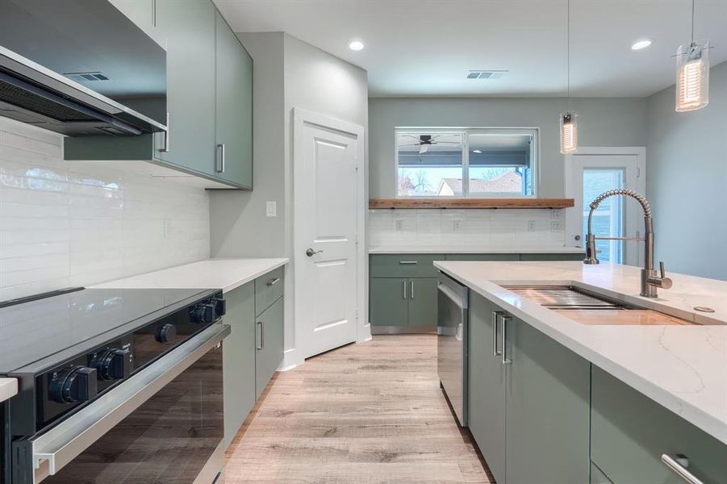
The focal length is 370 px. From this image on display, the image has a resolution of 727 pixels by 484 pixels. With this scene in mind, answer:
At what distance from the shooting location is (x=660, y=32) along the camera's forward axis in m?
3.01

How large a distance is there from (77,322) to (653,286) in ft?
5.80

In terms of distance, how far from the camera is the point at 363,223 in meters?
3.57

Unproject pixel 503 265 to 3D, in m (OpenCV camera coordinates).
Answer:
(0.86, 0.15, 2.28)

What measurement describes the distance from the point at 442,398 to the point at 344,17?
2.79m

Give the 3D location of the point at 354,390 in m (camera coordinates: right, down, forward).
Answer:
(-0.06, 1.02, 2.52)

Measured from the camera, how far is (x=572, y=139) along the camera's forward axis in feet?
7.49

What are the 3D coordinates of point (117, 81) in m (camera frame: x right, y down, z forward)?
(-0.80, -0.53, 1.21)

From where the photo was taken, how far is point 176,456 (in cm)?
111

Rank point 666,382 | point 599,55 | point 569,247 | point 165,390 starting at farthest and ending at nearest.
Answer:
point 569,247, point 599,55, point 165,390, point 666,382

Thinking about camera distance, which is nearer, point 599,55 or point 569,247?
point 599,55

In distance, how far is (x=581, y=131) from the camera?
4500 millimetres

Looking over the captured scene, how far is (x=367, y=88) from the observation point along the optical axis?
12.8ft

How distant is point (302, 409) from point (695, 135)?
455 cm

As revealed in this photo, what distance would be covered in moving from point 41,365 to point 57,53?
0.82 metres

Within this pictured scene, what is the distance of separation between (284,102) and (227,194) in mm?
849

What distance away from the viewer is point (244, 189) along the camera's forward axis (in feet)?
9.42

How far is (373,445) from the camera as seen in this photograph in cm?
191

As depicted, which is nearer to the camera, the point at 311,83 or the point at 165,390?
the point at 165,390

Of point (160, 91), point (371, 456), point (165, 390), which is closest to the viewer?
point (165, 390)

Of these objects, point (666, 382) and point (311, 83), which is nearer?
point (666, 382)

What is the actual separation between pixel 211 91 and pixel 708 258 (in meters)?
4.63

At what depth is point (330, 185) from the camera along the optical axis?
3.26m
